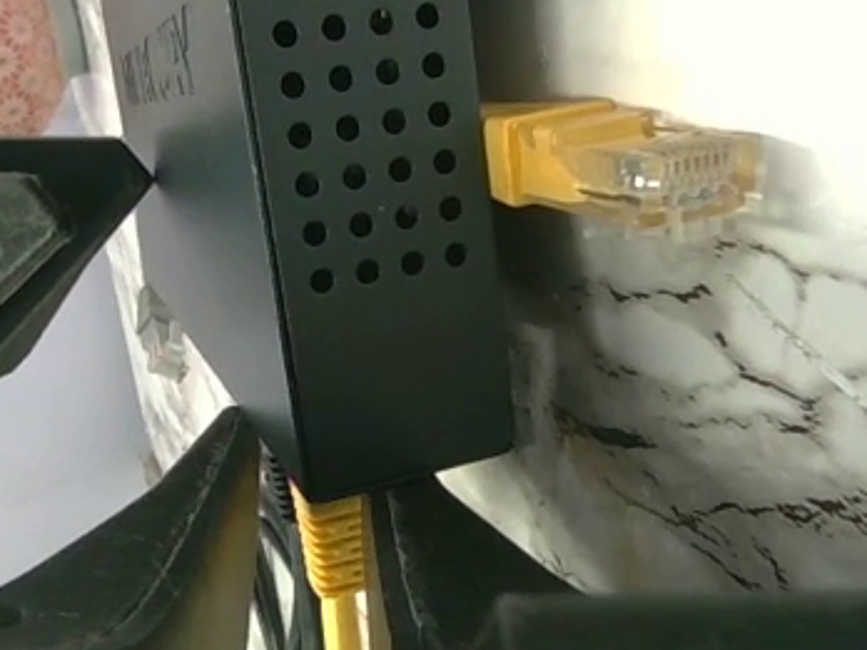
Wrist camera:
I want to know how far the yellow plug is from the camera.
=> Roughly 140mm from the viewpoint.
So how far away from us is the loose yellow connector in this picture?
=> Depth: 85mm.
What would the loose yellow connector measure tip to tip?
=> It comes to about 28mm.
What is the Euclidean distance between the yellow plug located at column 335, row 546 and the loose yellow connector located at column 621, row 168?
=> It comes to 76mm.
